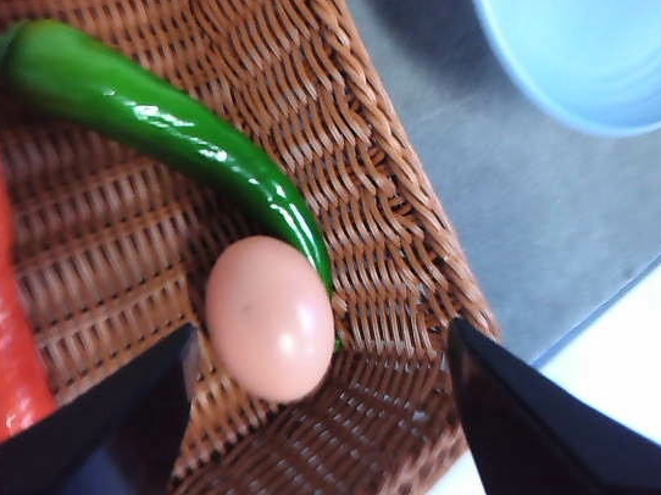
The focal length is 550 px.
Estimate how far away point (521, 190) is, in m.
0.319
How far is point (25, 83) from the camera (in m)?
0.180
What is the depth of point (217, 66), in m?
0.236
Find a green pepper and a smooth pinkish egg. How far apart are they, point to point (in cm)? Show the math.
Green pepper: at (170, 123), depth ≈ 19.2 cm
Smooth pinkish egg: at (270, 320), depth ≈ 18.4 cm
Difference in the image plane ≈ 7.5 cm
Depth difference = 19.2 - 18.4 = 0.8 cm
Straight-line distance = sqrt(difference in the image plane^2 + depth difference^2) = sqrt(7.5^2 + 0.8^2) = 7.5 cm
